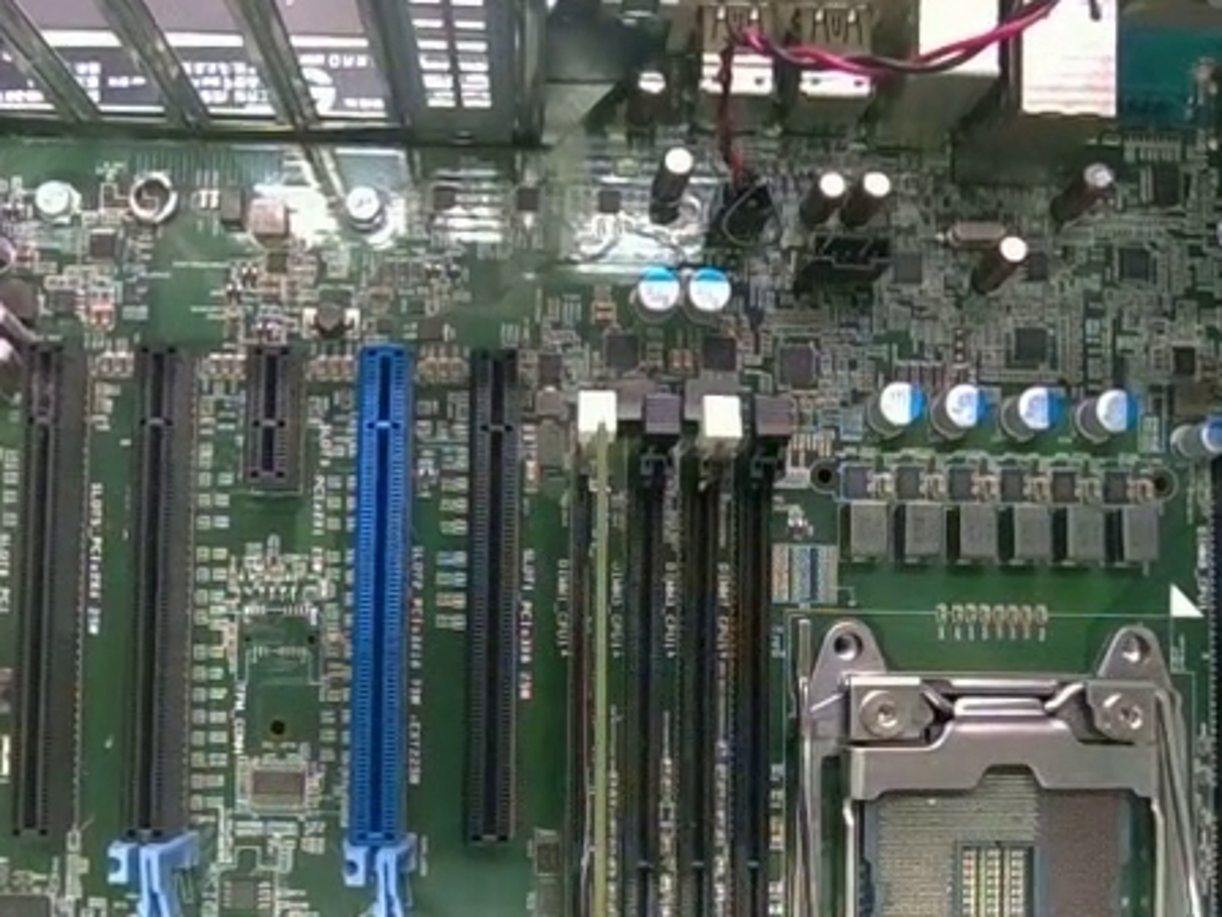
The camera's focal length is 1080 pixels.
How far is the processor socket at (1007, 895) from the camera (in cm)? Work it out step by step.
Physical size ~ 7.8 cm
Endpoints: (794, 889), (1200, 901)
Apparent size = sqrt((1200 - 794)**2 + (901 - 889)**2) = 406 px
Distance = focal length * physical size / apparent size = 1080 * 7.8 / 406 = 20.7 cm
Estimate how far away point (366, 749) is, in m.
0.192
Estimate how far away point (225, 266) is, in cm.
20.4
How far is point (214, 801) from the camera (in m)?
0.200
